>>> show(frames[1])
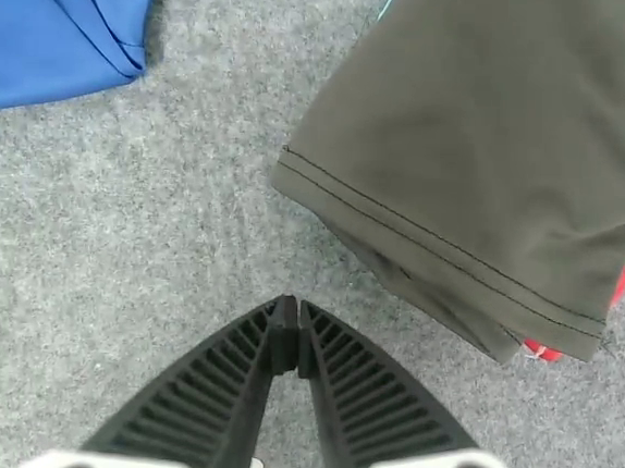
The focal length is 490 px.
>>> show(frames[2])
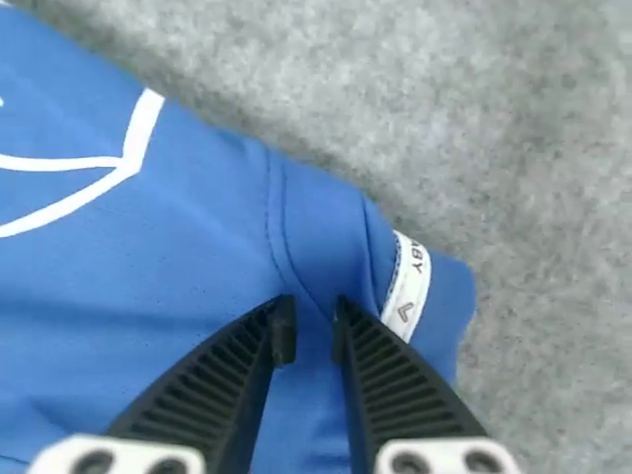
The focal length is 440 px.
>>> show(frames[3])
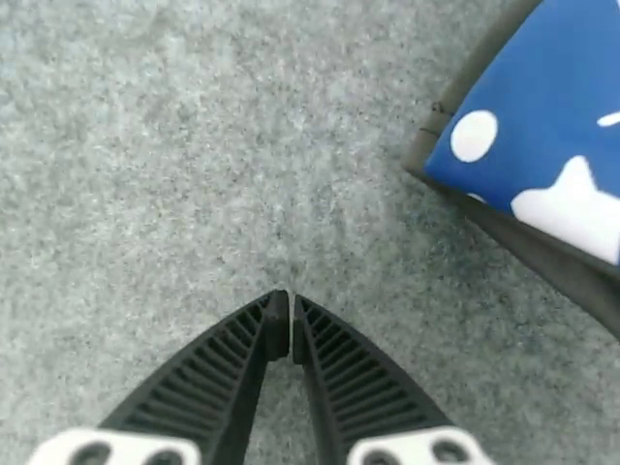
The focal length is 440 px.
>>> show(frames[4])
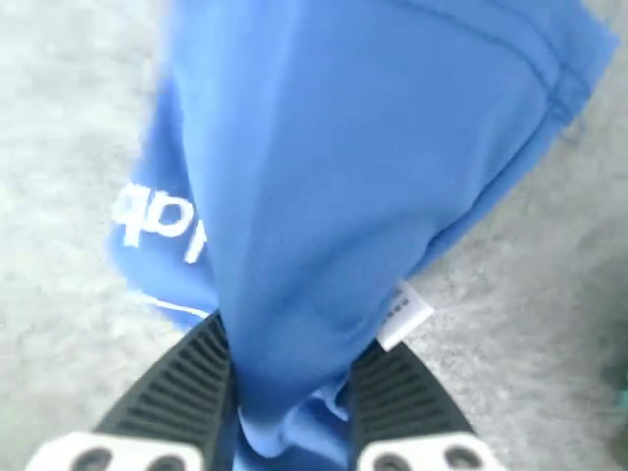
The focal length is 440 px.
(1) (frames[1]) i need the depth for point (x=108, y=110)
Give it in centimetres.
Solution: Estimated at 25.1 cm.
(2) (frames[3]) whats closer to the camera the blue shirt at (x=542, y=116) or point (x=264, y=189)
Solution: The nearer one is the blue shirt at (x=542, y=116).
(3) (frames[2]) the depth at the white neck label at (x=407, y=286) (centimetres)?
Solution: About 12.3 cm.
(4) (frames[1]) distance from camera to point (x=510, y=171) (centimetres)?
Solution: That's 20.5 cm.
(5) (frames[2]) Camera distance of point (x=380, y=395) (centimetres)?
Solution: It's about 9.2 cm away.
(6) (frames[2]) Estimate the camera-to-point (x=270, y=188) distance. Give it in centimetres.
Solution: About 11.8 cm.
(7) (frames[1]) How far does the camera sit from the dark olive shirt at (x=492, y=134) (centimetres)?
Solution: Looks like 20.7 cm.
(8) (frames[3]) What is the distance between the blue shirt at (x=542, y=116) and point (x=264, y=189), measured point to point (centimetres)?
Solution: roughly 8.2 cm
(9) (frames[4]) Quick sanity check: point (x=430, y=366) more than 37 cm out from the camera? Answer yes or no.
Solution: no
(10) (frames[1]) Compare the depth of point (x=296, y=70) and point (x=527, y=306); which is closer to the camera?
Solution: That would be point (x=527, y=306).
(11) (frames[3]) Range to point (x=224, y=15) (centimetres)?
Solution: Maybe 14.8 cm.
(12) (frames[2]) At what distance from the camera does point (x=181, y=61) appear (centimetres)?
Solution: The camera is 11.6 cm from point (x=181, y=61).
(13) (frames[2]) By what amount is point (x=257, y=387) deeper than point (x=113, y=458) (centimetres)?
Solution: Point (x=257, y=387) is 3.2 cm farther back.
